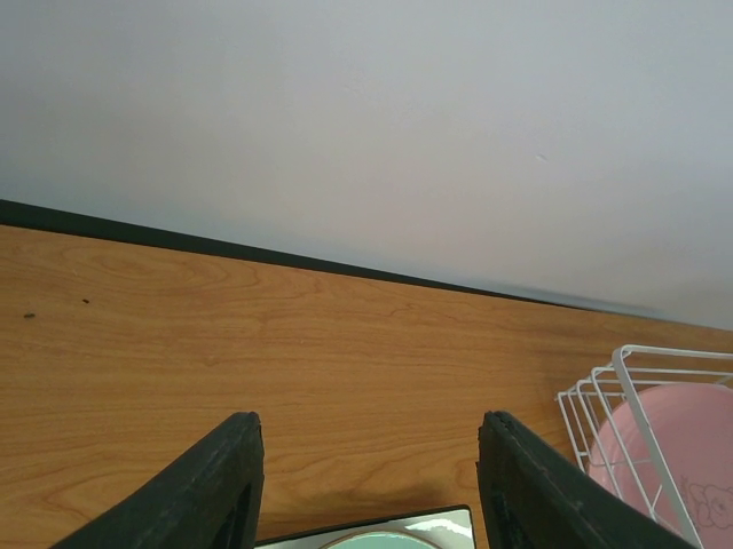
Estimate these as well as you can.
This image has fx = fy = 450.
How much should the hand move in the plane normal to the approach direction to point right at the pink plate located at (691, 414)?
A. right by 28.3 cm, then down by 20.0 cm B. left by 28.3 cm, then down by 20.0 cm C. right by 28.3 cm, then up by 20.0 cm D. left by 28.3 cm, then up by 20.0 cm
A.
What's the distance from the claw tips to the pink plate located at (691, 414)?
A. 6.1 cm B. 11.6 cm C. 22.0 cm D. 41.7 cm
D.
